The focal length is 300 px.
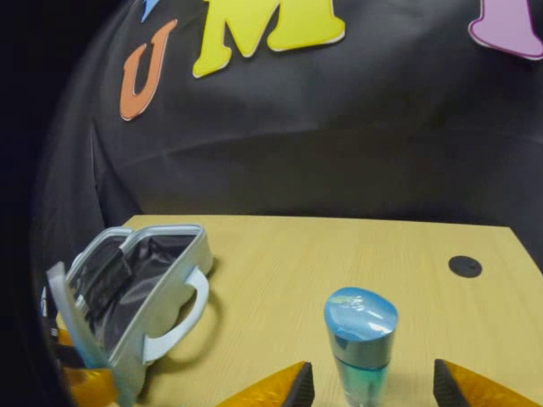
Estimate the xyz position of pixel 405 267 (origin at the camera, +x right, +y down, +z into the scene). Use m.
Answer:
(0.195, 0.107, 0.374)

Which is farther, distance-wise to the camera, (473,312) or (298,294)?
(298,294)

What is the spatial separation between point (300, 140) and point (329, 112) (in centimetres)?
8.1

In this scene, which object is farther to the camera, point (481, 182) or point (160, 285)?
point (481, 182)

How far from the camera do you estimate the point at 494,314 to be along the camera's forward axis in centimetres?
24.0

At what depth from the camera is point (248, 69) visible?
1.658ft

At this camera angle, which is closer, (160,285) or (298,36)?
(160,285)

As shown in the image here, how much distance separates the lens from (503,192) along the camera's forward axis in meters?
0.405

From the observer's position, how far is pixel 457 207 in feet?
1.508

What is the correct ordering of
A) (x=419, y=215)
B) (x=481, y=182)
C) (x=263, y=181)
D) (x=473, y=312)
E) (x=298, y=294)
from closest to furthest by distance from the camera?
(x=473, y=312)
(x=298, y=294)
(x=481, y=182)
(x=419, y=215)
(x=263, y=181)

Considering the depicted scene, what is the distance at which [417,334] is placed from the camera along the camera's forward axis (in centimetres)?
25.2

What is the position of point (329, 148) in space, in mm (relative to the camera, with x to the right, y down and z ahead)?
(101, -116, 510)

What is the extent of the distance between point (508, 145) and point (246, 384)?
1.908 ft

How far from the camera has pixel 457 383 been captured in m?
0.080

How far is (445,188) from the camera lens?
455mm

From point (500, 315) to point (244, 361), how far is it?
321 millimetres

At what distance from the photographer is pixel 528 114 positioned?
32.9 cm

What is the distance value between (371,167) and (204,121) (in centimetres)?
37.4

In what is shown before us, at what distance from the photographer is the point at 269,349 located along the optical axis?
0.917 ft

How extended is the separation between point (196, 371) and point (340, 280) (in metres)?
0.240

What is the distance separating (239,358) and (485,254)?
0.418 metres

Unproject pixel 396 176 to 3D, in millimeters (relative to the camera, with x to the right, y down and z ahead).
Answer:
(227, -61, 483)

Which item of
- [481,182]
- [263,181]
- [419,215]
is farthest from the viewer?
[263,181]
